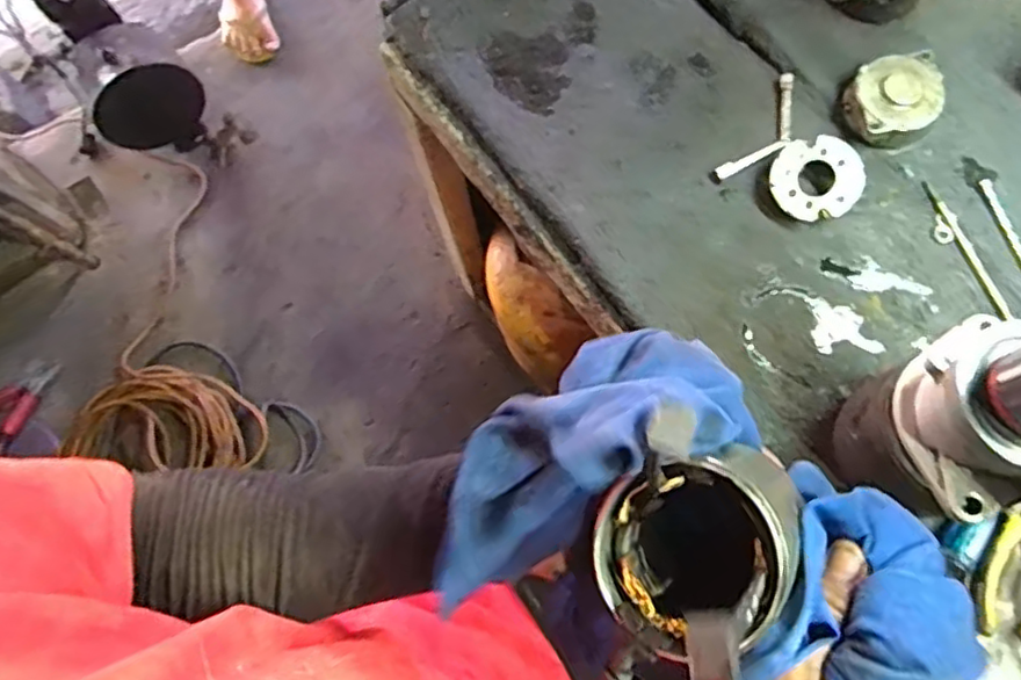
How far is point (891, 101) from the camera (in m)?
0.652
